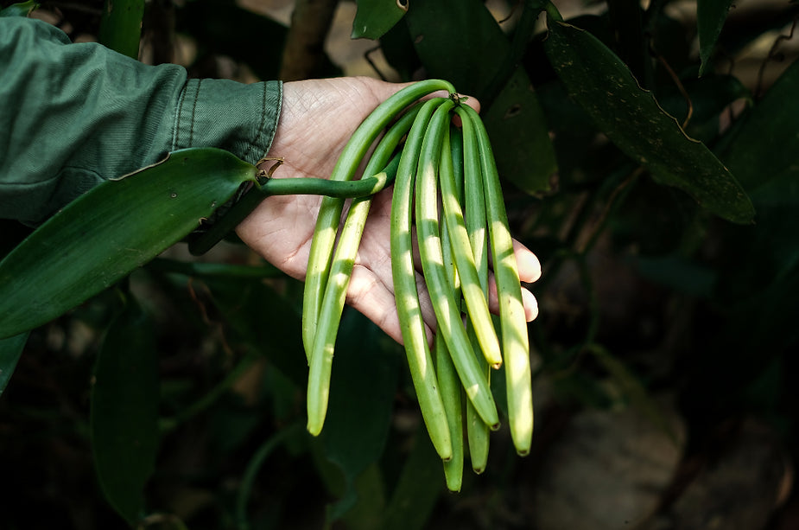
Q1. Judging by the image, how wide do you think the green leaf at pixel x=125, y=410 is? No need to be exact. Say it as you would aloud.
A1. four centimetres

Q2. Tell me the distance from the viewpoint to the green vanilla bean at pixel x=447, y=360. No need to be exact. Say it as you would aloud.
A2. forty-three centimetres

Q3. Tell me how long the green vanilla bean at pixel x=447, y=360 is, end to end. No need to be exact. Say it as you would aloud.
A3. sixteen centimetres

